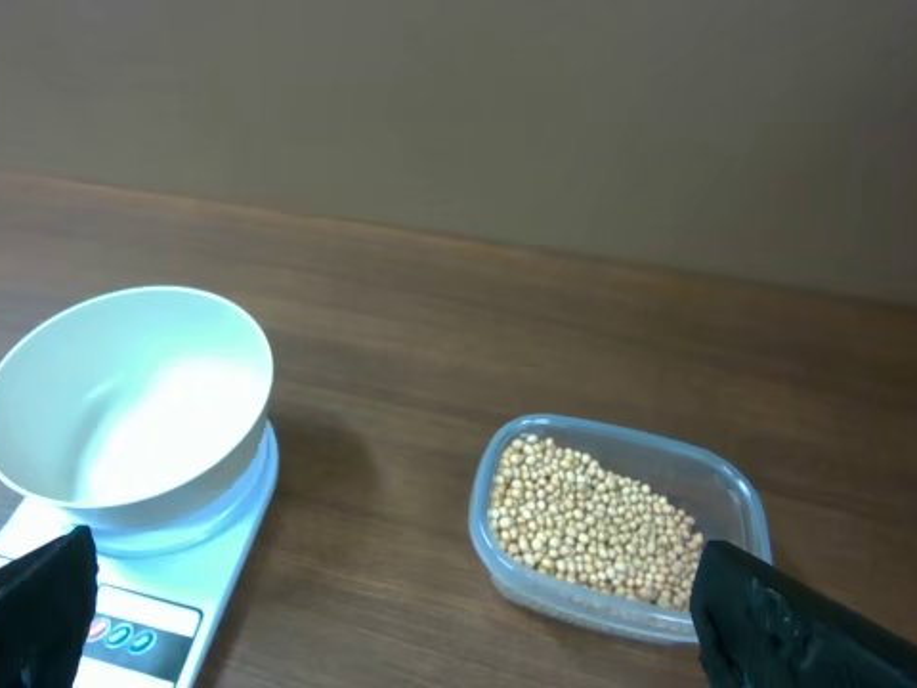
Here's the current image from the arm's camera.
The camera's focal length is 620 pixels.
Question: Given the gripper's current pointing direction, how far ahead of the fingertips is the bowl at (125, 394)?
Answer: 12.1 inches

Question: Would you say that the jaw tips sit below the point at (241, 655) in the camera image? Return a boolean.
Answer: false

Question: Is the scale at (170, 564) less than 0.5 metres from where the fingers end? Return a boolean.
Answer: true

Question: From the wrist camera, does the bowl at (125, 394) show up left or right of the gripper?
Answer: left

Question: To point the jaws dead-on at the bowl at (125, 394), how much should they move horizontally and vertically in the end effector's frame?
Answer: left 7.6 inches; down 5.6 inches

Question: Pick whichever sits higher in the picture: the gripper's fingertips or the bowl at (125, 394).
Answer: the bowl at (125, 394)

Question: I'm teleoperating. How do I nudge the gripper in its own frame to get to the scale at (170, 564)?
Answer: left 5.4 inches; down 8.0 inches; forward 8.2 inches

